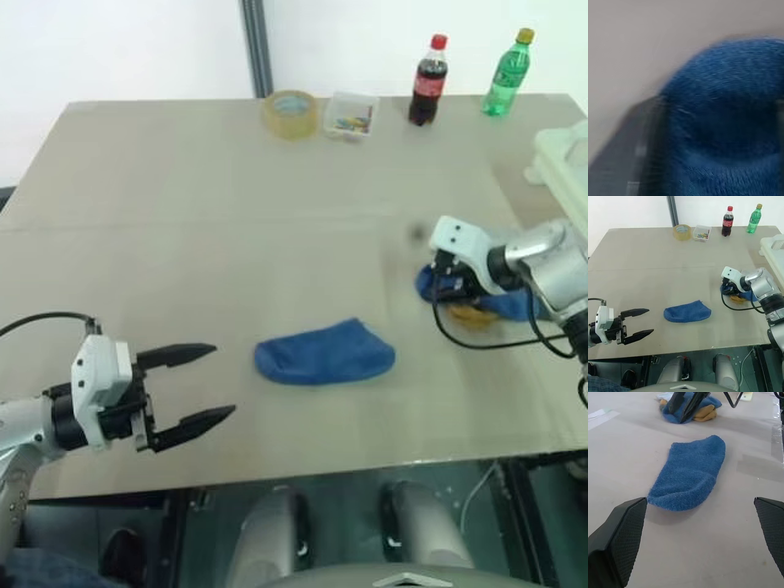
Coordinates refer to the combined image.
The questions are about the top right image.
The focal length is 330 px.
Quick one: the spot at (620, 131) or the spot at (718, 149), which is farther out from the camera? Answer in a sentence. That would be the spot at (718, 149).
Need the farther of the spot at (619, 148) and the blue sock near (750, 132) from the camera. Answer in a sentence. The blue sock near (750, 132) is the farther one.
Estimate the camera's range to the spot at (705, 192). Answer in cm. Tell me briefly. Looks like 9.4 cm.
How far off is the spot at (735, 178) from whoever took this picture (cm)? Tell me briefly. Roughly 9.4 cm from the viewpoint.
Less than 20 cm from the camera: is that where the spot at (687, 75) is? Yes.
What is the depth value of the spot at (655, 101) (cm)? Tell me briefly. Roughly 8.6 cm from the viewpoint.
